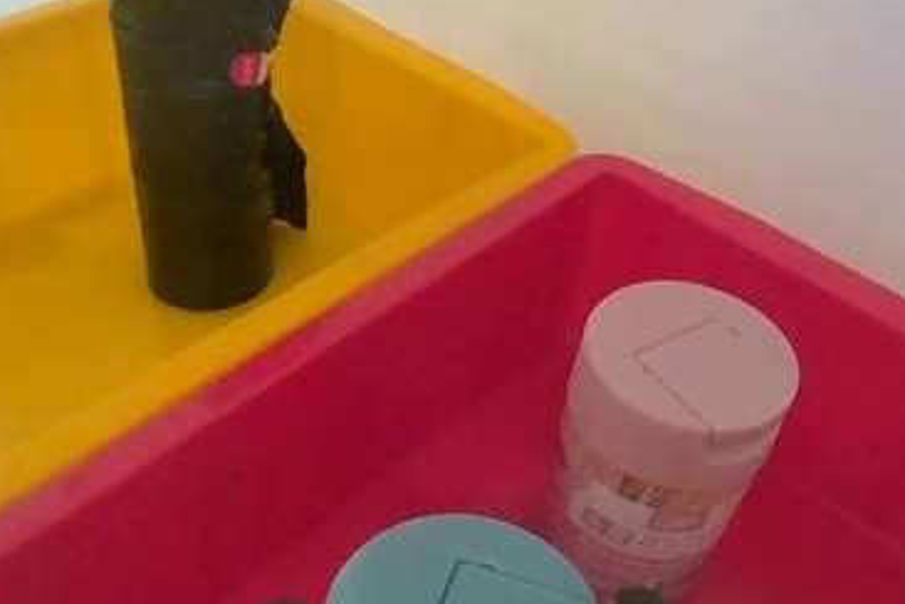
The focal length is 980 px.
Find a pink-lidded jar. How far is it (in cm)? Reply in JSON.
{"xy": [686, 375], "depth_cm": 21.5}
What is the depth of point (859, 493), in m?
0.287
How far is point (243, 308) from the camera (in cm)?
33.4
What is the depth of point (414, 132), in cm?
33.4
